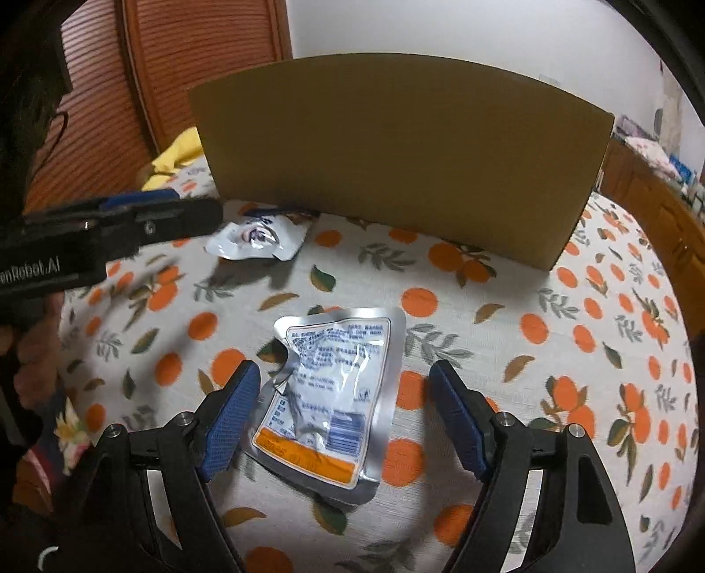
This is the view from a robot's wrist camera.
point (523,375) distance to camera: 4.5 inches
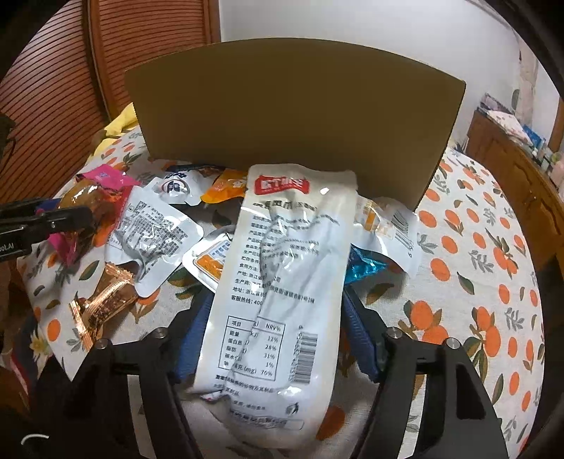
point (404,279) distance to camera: 5.1 inches
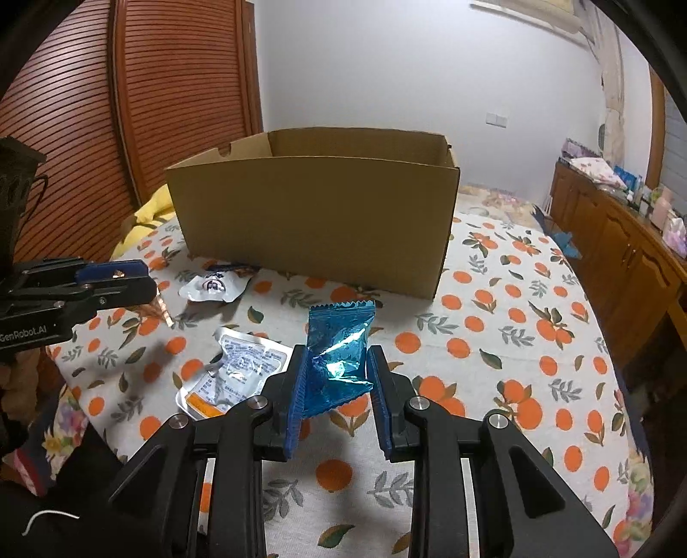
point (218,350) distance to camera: 7.9 inches
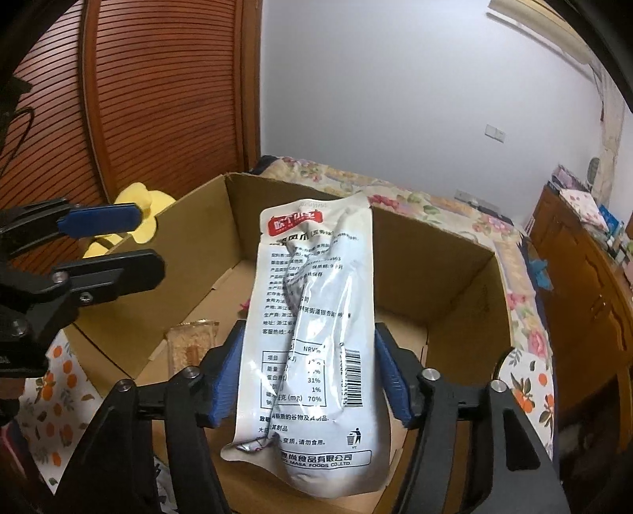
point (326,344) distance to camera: 4.0 inches
